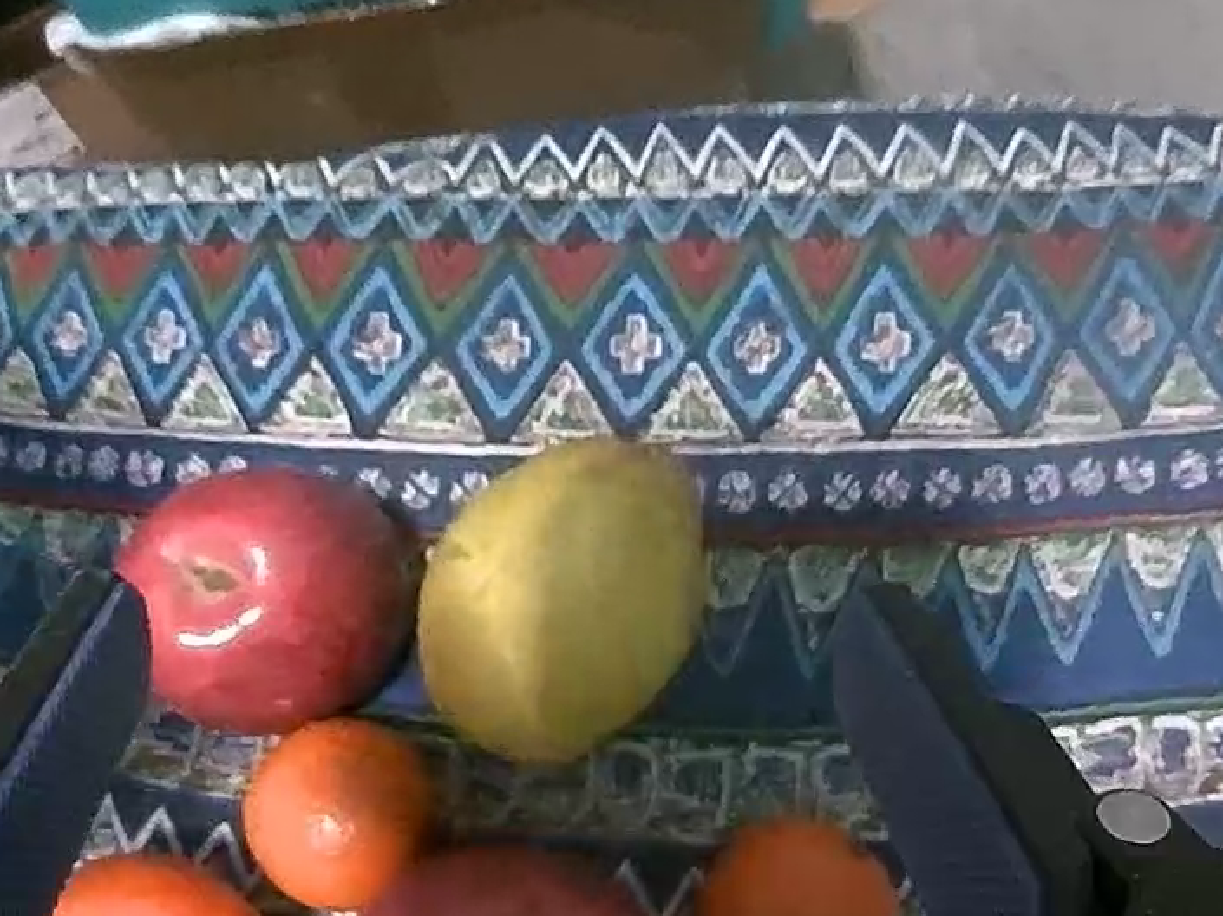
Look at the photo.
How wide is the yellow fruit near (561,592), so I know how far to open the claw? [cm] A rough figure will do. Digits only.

6

